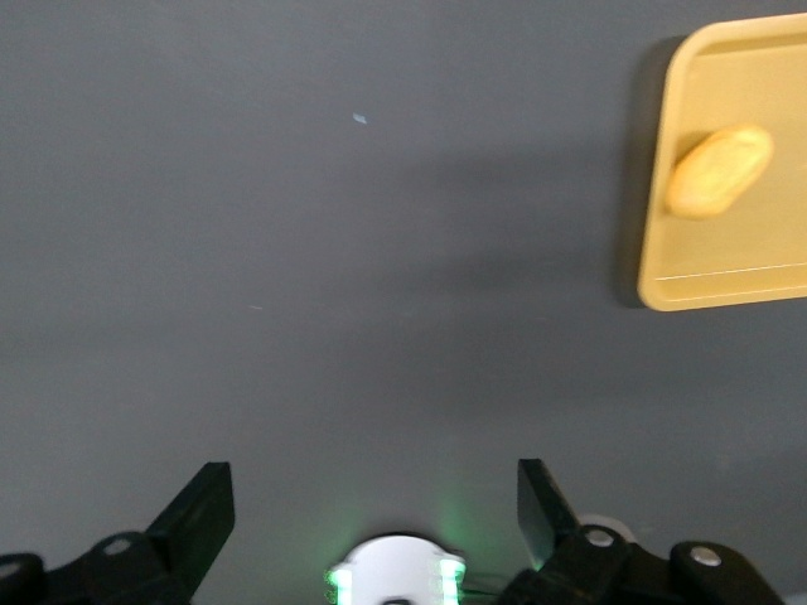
(1) Judging by the image, how wide do you think the potato at 719,170 is (meters)?
Solution: 0.056
(2) Camera-to-tray at 650,271 range (meters)?
Solution: 0.484
(3) I'd like the distance from the camera to the potato at 719,170. Give it in meters.
Solution: 0.408
